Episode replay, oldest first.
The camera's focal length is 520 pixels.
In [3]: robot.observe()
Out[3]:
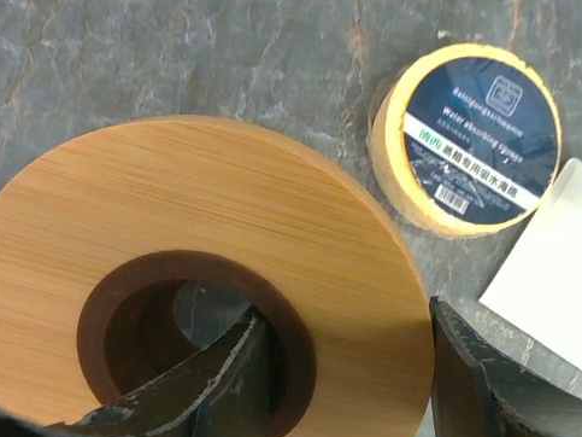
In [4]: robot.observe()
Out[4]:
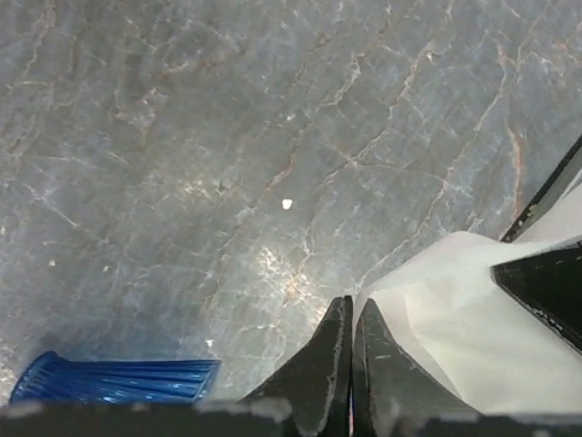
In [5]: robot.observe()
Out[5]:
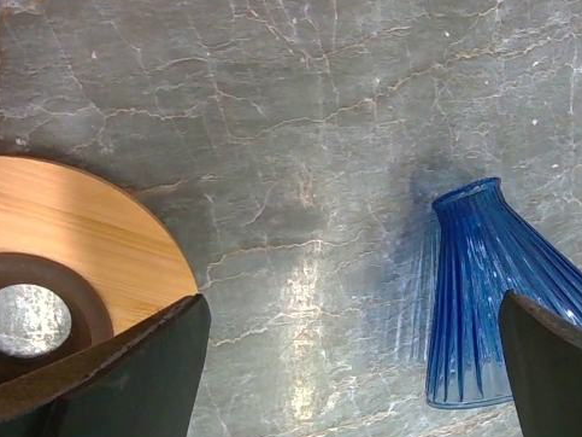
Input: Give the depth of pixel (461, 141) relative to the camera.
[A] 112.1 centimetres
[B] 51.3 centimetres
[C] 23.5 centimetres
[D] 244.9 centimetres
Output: [C]
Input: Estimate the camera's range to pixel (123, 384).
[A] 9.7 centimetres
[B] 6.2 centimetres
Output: [A]
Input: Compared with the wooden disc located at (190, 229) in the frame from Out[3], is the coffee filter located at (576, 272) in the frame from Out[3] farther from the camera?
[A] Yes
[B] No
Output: [A]
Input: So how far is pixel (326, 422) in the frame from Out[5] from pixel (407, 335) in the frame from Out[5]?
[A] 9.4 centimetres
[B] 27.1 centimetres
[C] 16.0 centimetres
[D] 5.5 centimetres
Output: [D]
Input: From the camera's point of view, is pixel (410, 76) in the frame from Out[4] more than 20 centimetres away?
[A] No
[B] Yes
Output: [B]
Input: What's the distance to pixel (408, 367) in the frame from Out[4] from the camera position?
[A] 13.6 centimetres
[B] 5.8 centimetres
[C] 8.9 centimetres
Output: [C]
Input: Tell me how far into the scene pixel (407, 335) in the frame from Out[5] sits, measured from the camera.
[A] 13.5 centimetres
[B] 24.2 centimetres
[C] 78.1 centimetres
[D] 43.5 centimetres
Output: [B]
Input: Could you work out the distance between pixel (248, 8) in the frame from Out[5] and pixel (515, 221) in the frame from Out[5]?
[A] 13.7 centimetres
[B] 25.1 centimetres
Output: [A]
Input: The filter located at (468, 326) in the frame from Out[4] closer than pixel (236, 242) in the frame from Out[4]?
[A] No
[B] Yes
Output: [B]
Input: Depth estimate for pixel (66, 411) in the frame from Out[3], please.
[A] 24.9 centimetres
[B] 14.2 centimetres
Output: [B]
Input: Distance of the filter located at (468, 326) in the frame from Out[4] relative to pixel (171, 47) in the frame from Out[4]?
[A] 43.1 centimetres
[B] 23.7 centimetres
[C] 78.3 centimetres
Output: [B]
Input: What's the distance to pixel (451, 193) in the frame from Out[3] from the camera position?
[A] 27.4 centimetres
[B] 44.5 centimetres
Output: [A]
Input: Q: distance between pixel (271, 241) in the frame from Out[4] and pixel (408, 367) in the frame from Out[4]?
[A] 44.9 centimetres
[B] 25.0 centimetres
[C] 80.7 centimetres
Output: [B]
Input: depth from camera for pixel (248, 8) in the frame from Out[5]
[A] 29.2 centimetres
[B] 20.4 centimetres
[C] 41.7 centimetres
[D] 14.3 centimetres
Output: [B]
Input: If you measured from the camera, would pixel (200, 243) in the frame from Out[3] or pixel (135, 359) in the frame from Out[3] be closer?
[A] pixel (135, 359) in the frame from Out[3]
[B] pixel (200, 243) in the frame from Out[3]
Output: [B]
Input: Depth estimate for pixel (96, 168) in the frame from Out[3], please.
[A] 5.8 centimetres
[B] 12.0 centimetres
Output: [B]
